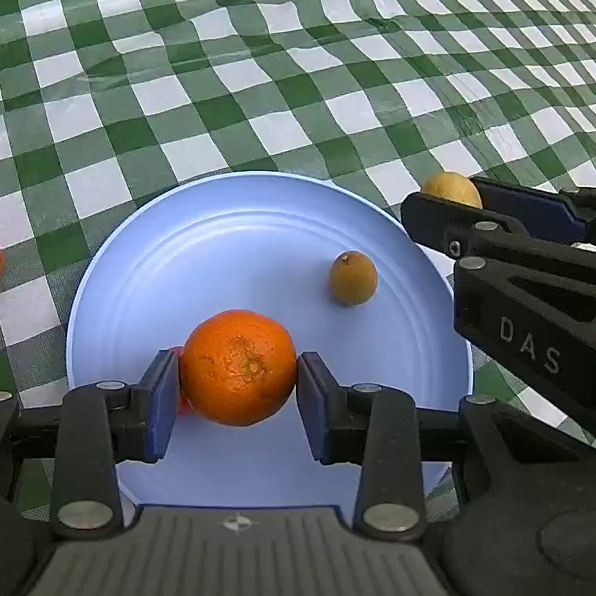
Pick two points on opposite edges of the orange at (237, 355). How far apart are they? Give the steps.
Real size ≈ 3.4 cm
Endpoints: (237, 309), (237, 426)
Apparent size = 426 − 309 = 117 px
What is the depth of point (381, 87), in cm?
36.6
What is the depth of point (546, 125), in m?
0.380
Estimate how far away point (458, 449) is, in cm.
8.6
